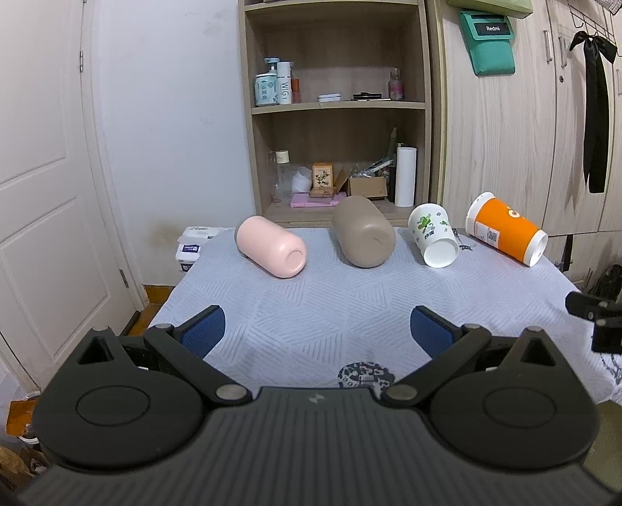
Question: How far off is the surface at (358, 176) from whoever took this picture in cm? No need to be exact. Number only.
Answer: 92

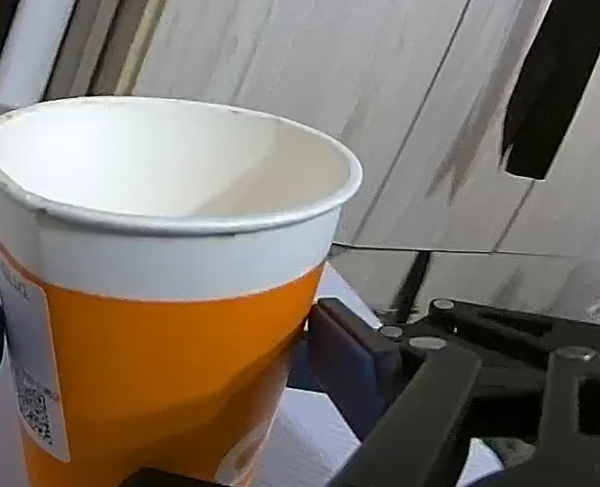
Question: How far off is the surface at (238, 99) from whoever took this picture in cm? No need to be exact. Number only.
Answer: 71

